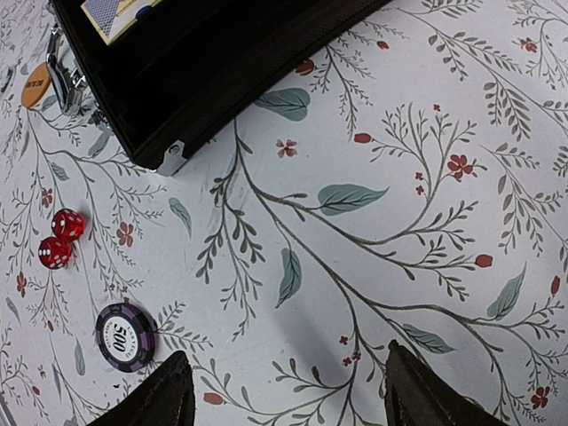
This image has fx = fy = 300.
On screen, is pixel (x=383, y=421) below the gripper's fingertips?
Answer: yes
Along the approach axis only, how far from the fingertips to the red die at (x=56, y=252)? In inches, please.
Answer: approximately 2.5in
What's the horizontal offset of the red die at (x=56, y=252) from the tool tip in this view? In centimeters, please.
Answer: 14.5cm left
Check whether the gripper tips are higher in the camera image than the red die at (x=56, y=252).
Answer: no
